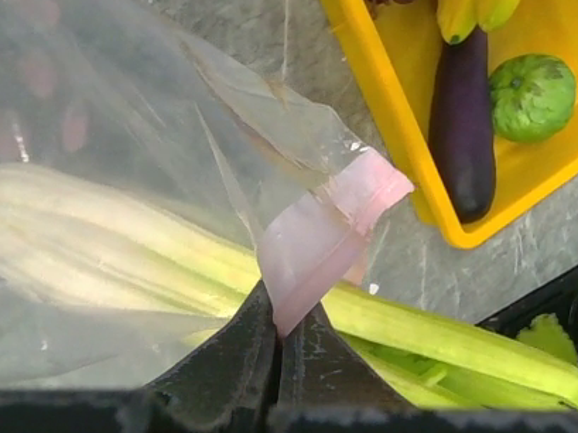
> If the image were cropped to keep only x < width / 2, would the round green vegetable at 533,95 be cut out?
yes
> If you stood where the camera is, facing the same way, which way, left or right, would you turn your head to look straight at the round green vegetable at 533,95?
right
